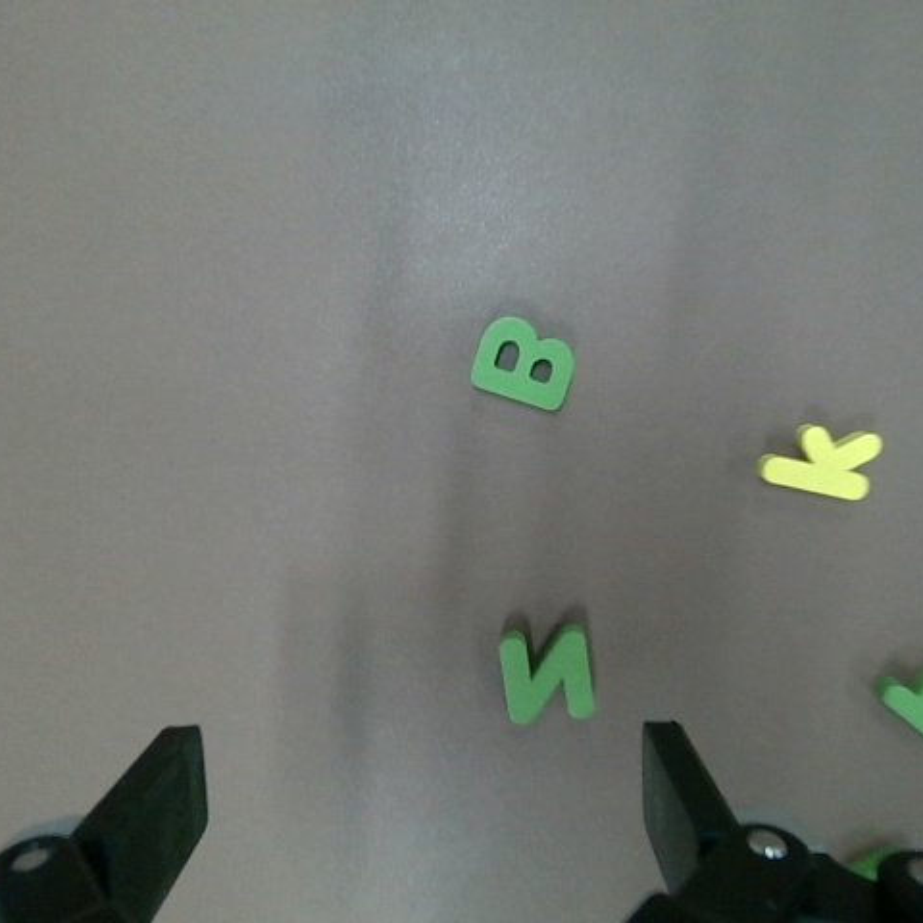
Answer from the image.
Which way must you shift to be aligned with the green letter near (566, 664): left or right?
Right, that's it.
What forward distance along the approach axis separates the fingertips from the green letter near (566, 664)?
Still 0.086 metres.
